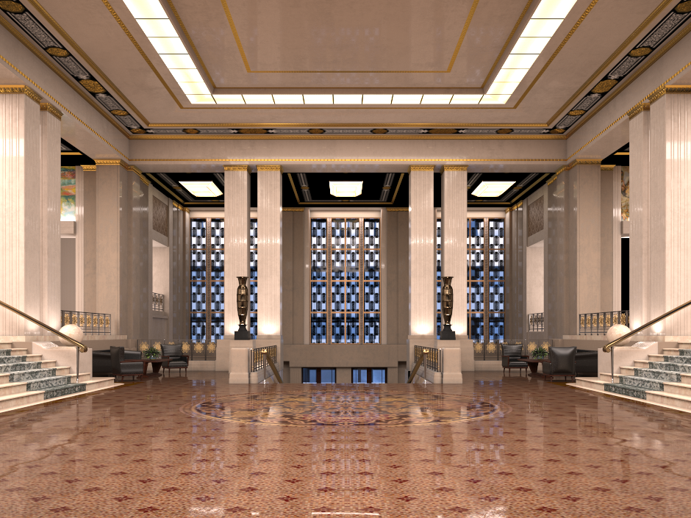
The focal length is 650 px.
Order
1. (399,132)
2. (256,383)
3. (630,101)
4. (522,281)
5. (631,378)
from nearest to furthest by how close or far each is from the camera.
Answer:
(631,378) < (256,383) < (630,101) < (399,132) < (522,281)

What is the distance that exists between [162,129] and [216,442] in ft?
49.4

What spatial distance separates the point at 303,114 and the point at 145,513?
16.0 m

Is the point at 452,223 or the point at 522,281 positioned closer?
the point at 452,223

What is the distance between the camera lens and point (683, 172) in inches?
548

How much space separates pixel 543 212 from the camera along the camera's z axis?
23.3 meters

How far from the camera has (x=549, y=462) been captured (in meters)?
5.55

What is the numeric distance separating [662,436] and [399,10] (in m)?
9.53

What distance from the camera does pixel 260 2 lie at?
1295cm

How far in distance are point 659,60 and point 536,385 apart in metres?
7.51

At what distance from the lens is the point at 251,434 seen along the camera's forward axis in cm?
712

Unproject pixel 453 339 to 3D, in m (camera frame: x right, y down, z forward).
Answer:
(3.09, 2.30, 18.46)

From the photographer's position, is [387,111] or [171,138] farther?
[171,138]

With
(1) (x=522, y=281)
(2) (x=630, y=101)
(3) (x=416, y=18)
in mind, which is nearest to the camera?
(3) (x=416, y=18)

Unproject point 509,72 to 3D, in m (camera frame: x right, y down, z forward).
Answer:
(3.86, -4.37, 15.90)

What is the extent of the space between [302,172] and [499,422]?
572 inches

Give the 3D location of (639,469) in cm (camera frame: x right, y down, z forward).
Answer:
(246, 176, 525)

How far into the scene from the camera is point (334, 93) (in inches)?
680

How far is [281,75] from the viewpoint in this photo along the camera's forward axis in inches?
646

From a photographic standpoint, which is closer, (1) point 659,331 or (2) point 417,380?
(1) point 659,331

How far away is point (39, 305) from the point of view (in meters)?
14.3

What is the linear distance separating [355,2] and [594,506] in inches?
435

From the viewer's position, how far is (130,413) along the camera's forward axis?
906 cm
